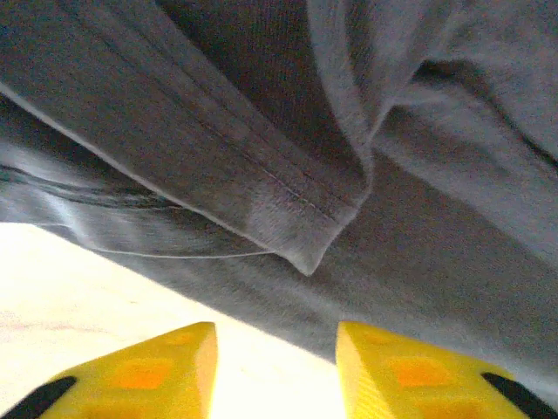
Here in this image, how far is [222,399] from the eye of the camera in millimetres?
159

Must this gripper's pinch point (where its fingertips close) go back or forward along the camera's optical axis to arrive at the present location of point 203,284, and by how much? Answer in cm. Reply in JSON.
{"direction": "forward", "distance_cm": 2.8}

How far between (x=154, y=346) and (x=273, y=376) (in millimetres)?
96

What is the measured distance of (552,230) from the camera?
0.430 ft

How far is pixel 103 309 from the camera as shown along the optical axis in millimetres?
137

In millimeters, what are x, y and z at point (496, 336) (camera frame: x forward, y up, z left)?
(150, -56, -99)

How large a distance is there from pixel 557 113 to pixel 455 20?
0.051 metres

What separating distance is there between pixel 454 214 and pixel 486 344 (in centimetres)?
6.9

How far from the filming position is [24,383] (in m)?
0.150

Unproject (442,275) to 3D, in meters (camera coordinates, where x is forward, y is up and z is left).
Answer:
(0.136, -0.026, -0.067)

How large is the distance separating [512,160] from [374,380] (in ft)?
0.316

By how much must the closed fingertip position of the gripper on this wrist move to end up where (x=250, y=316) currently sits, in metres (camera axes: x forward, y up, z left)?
(0.038, -0.005, 0.010)

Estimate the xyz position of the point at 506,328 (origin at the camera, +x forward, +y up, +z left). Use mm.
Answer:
(149, -52, -102)

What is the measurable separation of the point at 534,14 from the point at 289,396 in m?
0.172

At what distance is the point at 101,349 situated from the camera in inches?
5.70

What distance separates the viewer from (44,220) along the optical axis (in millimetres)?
105

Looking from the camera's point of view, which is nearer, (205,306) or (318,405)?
(205,306)

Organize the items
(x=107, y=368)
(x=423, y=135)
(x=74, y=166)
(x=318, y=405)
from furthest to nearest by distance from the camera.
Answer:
(x=318, y=405)
(x=423, y=135)
(x=74, y=166)
(x=107, y=368)

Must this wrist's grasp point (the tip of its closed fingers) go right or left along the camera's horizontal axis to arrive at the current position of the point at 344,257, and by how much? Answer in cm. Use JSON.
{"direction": "right", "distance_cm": 2.5}

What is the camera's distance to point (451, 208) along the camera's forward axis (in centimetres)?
12.6

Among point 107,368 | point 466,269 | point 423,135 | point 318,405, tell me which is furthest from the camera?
point 318,405

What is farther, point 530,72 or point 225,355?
point 225,355

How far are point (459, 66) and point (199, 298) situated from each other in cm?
11.5

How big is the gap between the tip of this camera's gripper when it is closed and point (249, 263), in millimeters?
30

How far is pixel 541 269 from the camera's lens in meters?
0.138

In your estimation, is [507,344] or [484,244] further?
[507,344]

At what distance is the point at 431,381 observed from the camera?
0.069 meters
